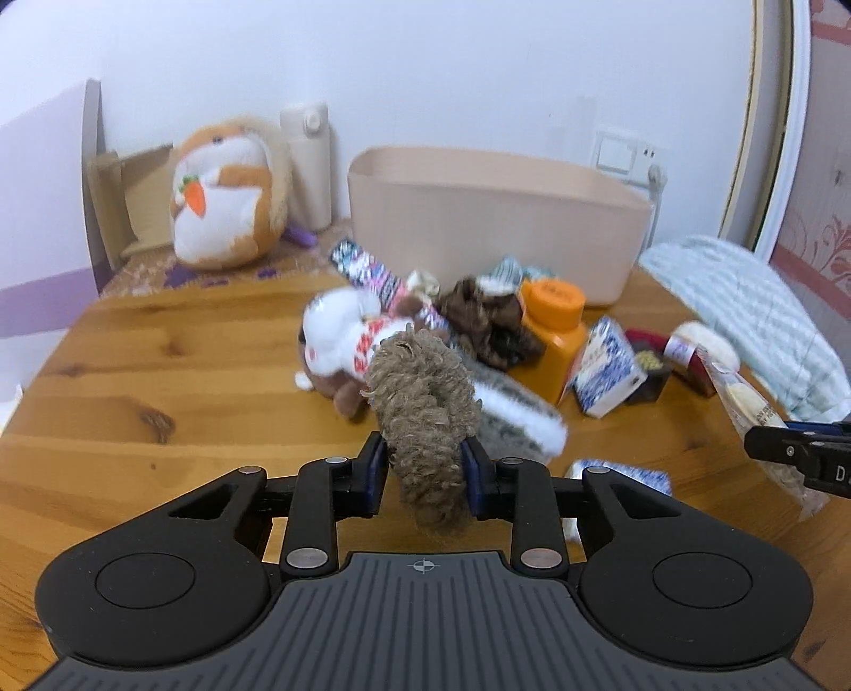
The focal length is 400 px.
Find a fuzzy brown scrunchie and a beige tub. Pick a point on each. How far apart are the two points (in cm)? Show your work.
Fuzzy brown scrunchie: pixel (420, 392), depth ≈ 13.4 cm
Beige tub: pixel (444, 212), depth ≈ 30.6 cm
Difference in the image plane ≈ 12.5 cm
Depth difference = 30.6 - 13.4 = 17.2 cm
Total distance = sqrt(difference in the image plane^2 + depth difference^2) = sqrt(12.5^2 + 17.2^2) = 21.3 cm
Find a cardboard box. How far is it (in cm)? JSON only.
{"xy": [131, 188], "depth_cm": 43.6}
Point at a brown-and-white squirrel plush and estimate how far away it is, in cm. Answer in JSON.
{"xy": [234, 169], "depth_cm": 35.6}
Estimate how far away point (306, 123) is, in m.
0.417
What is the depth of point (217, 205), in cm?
35.5
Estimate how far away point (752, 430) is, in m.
0.163
